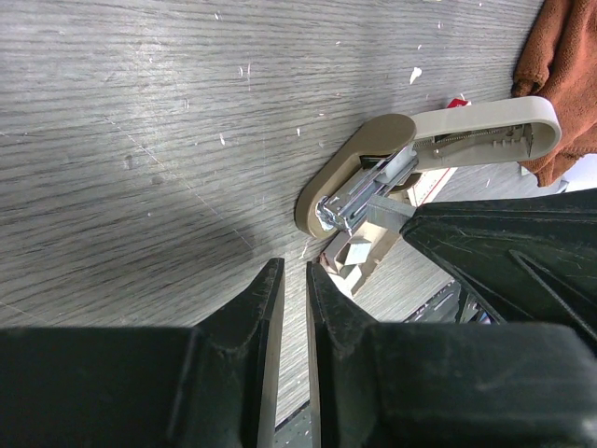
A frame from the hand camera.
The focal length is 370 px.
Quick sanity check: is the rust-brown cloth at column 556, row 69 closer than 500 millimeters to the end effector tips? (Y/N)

Y.

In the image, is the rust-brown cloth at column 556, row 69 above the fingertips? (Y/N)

Y.

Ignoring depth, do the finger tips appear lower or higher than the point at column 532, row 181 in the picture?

Lower.

